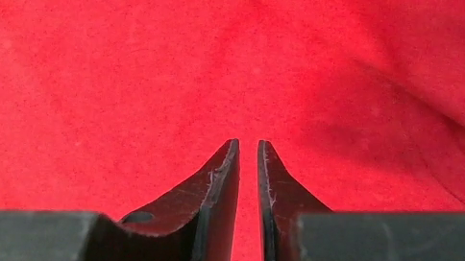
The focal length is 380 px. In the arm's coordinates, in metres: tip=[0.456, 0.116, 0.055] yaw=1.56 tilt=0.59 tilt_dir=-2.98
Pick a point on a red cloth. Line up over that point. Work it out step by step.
Red cloth: at (363, 22)
Where the gripper would land: (260, 117)
Offset right in the picture ≈ 0.046 m
Offset up in the picture ≈ 0.046 m
Picture right, in the arm's axes = (cos(yaw), sin(yaw)) = (cos(1.56), sin(1.56)) = (0.011, 1.000)
Picture up, in the arm's axes = (-sin(yaw), cos(yaw)) = (-1.000, 0.011)
Move = offset right · picture right + offset up · picture up = 0.046 · (0.011, 1.000) + 0.046 · (-1.000, 0.011) = (-0.045, 0.047) m
Target = tip + move = (0.456, 0.116) + (-0.045, 0.047) = (0.411, 0.163) m
Length of the move = √((-0.045)² + 0.047²) = 0.065 m
Lined up before the move (within 0.02 m)? 0.065 ≥ 0.02, so no
